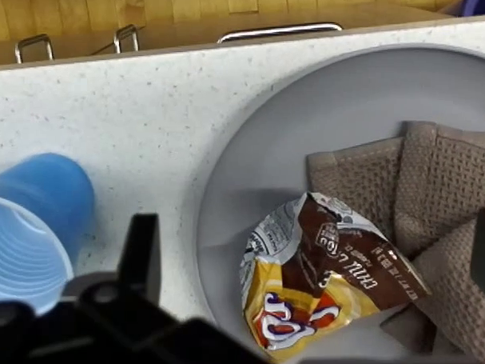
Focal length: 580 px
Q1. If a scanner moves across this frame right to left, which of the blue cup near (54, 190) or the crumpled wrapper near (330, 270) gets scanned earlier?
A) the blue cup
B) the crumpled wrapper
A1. B

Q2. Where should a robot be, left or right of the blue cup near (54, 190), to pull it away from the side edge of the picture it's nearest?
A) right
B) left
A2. A

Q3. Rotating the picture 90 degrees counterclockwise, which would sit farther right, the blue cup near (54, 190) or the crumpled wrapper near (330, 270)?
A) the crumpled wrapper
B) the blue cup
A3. A

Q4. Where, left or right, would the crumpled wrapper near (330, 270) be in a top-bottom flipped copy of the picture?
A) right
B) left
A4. A

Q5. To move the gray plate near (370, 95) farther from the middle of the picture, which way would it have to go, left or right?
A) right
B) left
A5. A

